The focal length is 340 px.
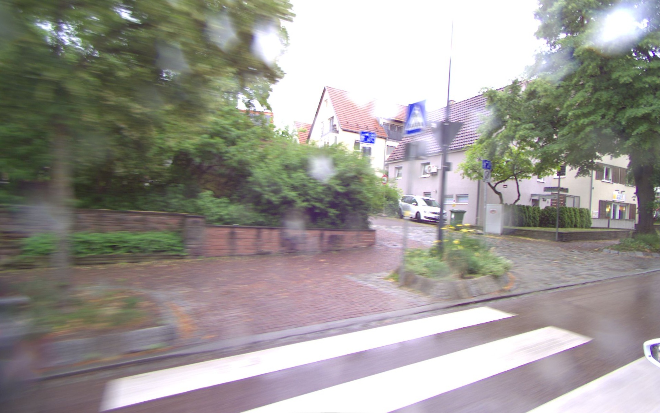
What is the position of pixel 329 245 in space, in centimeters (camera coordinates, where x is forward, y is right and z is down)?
(1015, -8, 105)

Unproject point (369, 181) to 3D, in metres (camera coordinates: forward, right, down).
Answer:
(11.48, 1.25, -0.90)

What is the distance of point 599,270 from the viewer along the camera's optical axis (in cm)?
871

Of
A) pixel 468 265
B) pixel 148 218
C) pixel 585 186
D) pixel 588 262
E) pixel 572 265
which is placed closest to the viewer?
pixel 468 265

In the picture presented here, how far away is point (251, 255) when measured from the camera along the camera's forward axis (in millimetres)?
8959

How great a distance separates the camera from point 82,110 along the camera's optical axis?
3.58 m

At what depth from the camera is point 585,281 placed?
7448 mm

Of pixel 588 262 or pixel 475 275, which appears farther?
pixel 588 262

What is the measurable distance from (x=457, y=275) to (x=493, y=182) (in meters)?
15.4

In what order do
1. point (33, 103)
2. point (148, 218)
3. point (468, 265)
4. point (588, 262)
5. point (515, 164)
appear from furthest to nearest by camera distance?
point (515, 164)
point (588, 262)
point (148, 218)
point (468, 265)
point (33, 103)

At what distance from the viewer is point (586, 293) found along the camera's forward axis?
628 centimetres

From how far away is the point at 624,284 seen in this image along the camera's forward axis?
7.09 metres

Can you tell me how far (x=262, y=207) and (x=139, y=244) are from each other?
311 centimetres

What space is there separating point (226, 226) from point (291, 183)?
6.86ft

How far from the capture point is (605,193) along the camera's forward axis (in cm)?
2871

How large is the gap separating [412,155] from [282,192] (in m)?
4.15

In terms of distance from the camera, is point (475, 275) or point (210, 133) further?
point (210, 133)

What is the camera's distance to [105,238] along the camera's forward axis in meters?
7.54

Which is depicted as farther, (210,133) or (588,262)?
(588,262)

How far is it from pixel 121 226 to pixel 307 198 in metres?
4.74

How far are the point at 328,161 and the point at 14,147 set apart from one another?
7563 millimetres

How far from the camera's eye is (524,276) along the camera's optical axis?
773cm

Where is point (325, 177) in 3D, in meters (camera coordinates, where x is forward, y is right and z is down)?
(10.52, -0.22, -0.95)
